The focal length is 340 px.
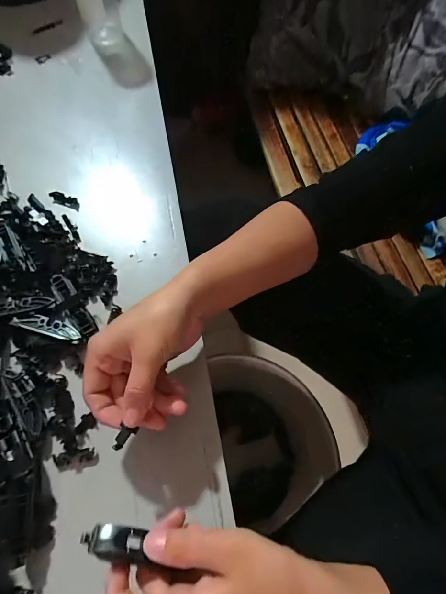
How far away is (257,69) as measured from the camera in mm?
770

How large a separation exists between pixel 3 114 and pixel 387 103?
31.77 inches

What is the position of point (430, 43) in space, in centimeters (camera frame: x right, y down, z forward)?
(45.6, -55.7, 74.0)

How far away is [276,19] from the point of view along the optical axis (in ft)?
2.32

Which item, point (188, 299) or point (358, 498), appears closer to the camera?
point (188, 299)

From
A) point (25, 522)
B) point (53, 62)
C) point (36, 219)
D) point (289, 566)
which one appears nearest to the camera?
point (289, 566)

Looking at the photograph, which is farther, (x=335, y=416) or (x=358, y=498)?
(x=335, y=416)

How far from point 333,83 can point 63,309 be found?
0.83 metres

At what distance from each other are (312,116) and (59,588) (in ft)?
3.10

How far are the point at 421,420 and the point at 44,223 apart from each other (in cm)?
52.2

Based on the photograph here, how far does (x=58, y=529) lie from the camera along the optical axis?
0.28 meters

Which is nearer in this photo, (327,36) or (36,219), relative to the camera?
(36,219)

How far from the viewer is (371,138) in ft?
2.57

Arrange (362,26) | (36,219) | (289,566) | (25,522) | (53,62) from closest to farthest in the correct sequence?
(289,566) < (25,522) < (36,219) < (53,62) < (362,26)

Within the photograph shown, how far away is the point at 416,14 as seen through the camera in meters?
0.76

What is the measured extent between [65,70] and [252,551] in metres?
0.67

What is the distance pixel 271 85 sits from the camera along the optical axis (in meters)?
0.83

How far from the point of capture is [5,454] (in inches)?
10.68

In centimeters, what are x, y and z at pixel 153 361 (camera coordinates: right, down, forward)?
(-5.1, 4.8, 25.0)

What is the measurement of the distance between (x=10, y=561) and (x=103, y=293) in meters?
0.23

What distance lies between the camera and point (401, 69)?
0.79 metres

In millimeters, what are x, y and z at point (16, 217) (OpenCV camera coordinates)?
(-246, -94, 401)

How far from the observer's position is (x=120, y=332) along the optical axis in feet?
0.85
